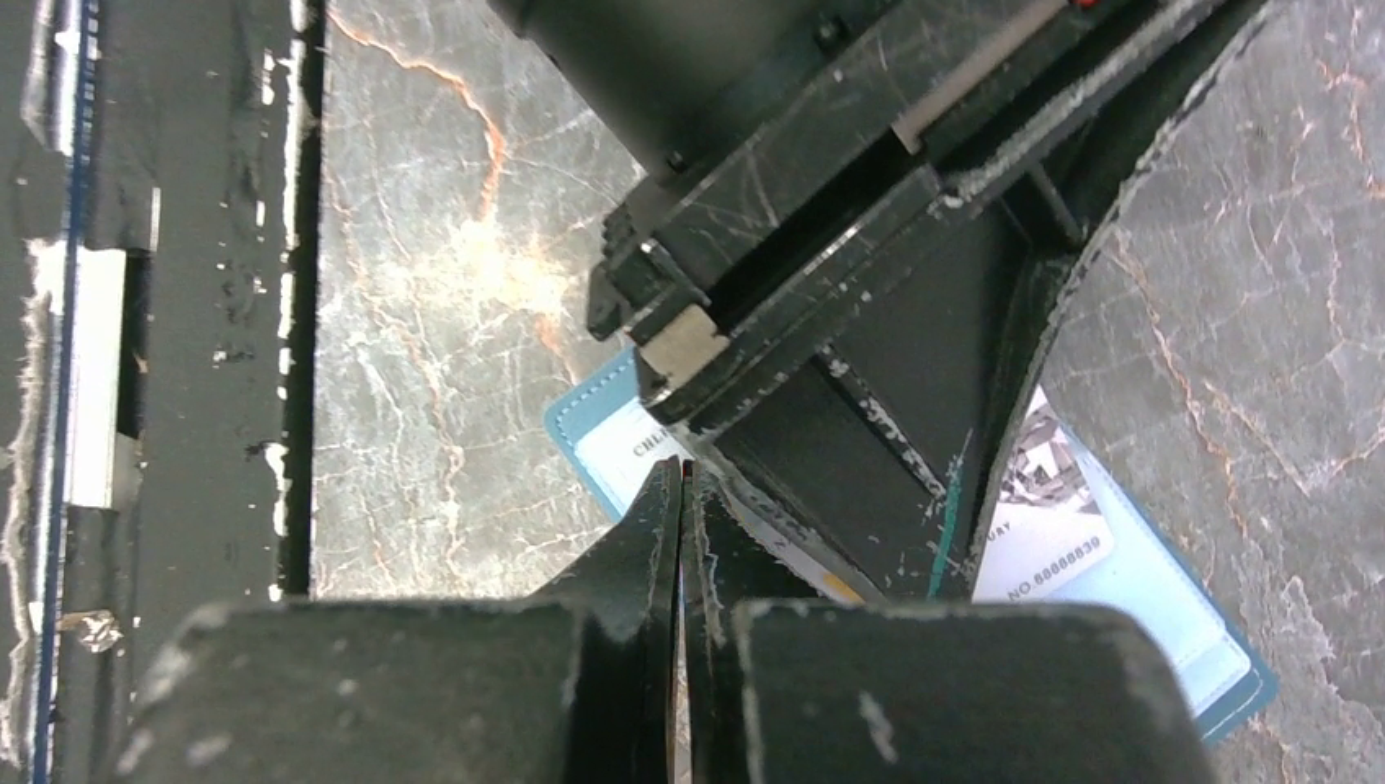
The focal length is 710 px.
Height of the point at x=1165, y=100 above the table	9 cm
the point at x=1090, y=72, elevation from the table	9 cm
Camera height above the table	18 cm
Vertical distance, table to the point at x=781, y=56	9 cm
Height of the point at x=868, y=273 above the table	9 cm
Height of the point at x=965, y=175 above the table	9 cm
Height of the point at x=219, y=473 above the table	0 cm
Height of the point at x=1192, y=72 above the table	9 cm
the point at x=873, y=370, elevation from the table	7 cm
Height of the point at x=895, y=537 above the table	5 cm
